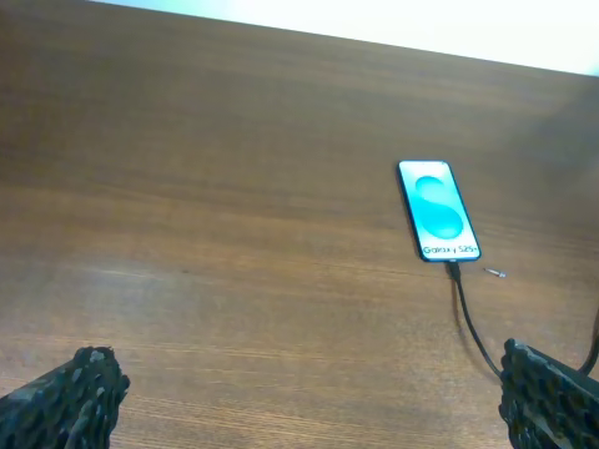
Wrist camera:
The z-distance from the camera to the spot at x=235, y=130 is 57 cm.
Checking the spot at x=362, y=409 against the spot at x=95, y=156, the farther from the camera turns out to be the spot at x=95, y=156.
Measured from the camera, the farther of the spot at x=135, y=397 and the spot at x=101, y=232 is the spot at x=101, y=232.
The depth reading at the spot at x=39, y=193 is 48 cm.
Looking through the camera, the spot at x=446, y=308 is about 44 cm away.
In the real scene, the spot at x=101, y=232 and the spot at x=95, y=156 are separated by 12 cm, point to point.
